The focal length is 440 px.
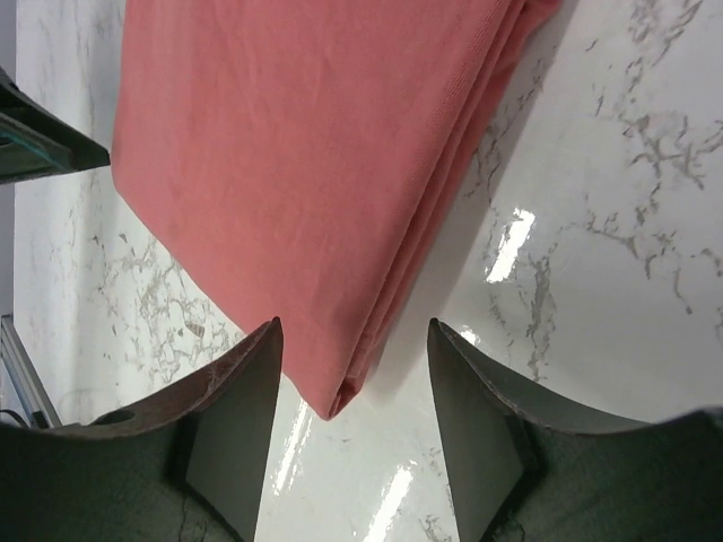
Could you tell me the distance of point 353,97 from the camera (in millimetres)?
156

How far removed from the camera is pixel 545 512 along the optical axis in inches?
2.42

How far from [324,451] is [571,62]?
199 mm

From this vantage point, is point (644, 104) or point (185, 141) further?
point (185, 141)

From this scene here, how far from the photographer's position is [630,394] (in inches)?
5.20

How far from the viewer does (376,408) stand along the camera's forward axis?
199 mm

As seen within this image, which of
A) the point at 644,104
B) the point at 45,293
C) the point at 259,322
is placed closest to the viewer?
the point at 644,104

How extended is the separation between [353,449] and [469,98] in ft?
0.533

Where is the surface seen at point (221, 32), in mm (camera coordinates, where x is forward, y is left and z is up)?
(196, 62, 107)

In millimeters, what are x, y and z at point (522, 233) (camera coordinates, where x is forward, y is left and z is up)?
(150, -55, 13)

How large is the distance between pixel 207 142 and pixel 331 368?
0.126 metres

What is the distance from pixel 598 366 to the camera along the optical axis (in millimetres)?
138

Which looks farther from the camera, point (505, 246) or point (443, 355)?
point (505, 246)

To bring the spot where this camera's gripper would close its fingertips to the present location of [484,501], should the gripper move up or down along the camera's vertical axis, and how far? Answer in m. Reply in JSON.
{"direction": "down", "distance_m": 0.024}

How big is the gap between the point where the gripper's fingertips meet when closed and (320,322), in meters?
0.032

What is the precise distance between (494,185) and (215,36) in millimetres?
144

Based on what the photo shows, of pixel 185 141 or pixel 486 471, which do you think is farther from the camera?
pixel 185 141

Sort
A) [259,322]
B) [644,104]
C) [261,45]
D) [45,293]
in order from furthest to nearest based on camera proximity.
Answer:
[45,293] > [259,322] > [261,45] > [644,104]

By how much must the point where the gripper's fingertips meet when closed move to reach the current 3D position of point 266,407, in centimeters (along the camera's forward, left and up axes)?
(-2.6, 2.4, -1.7)

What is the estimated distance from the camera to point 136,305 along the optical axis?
362 mm

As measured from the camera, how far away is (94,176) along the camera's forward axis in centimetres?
39.8

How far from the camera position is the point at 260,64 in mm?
183

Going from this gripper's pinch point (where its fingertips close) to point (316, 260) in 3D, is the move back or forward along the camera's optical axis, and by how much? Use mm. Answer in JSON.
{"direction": "forward", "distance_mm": 27}

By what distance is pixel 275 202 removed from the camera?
0.619 ft

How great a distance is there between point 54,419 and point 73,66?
16.92 inches

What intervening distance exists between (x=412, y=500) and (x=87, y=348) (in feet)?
1.318

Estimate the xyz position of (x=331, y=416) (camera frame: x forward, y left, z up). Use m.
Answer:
(0.185, 0.012, -0.061)
